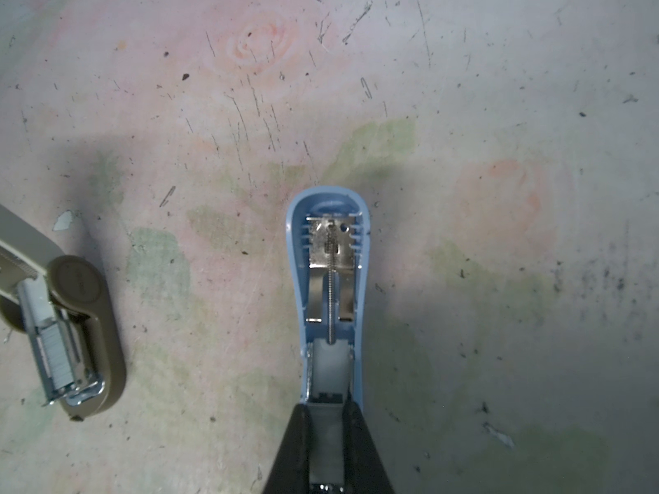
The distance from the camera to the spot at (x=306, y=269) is 0.10 metres.
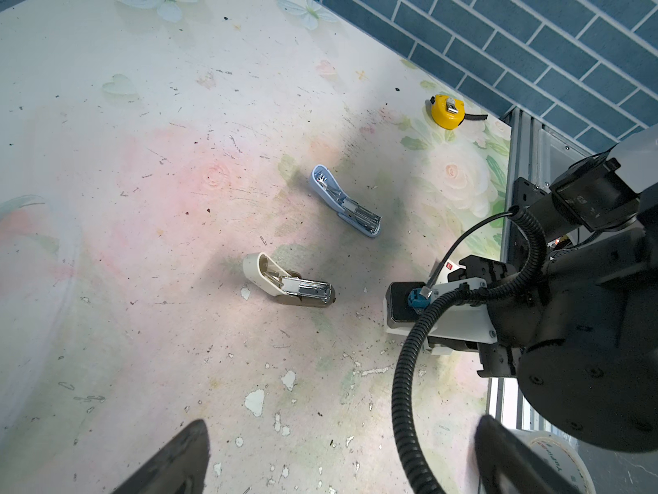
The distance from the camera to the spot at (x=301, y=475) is 0.24 metres.
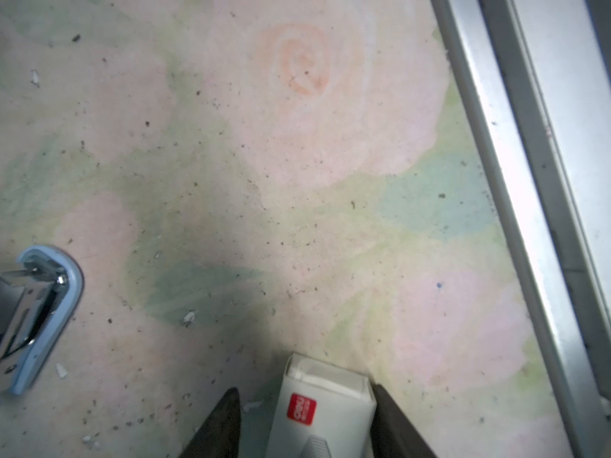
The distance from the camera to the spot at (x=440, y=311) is 0.09 metres.
